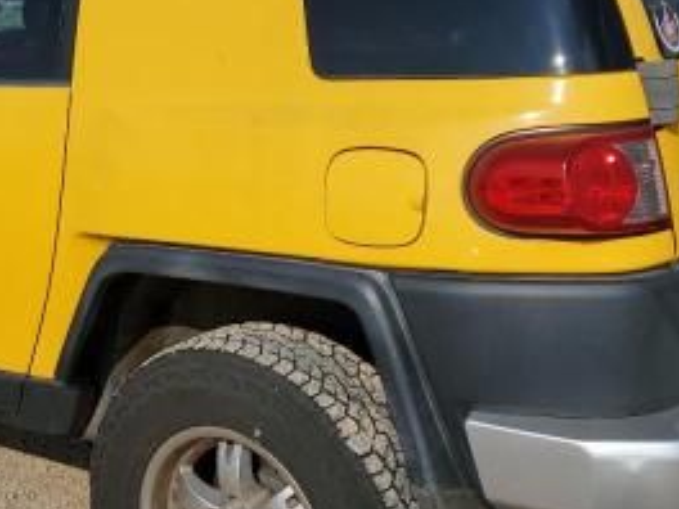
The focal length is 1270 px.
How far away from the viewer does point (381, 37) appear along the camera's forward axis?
2.55 meters

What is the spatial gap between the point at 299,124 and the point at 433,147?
0.99 ft

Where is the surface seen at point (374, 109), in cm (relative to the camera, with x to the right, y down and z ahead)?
(7, -29, 250)

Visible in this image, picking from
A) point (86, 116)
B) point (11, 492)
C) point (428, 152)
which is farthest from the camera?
point (11, 492)

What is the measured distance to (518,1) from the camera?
96.2 inches

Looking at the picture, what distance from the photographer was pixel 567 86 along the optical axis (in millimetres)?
2381

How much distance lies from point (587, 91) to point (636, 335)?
460 mm

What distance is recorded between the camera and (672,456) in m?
2.35

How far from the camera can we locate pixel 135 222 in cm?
283

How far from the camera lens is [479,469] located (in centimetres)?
248

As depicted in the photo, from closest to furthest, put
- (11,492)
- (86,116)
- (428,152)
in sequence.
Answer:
(428,152)
(86,116)
(11,492)

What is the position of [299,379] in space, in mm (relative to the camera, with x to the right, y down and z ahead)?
(-83, 256, 2617)

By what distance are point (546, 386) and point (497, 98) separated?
549mm

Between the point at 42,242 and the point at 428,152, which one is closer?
the point at 428,152

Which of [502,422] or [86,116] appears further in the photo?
[86,116]

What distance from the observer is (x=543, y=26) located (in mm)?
2417

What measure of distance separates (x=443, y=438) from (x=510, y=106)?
2.18ft

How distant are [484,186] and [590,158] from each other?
0.20m

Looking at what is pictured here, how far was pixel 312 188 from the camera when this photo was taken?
8.40 feet

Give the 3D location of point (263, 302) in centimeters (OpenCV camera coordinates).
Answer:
(-18, 11, 296)

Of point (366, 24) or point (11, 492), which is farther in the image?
point (11, 492)

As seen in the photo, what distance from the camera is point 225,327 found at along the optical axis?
2869 millimetres

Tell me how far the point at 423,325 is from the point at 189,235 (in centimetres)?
58
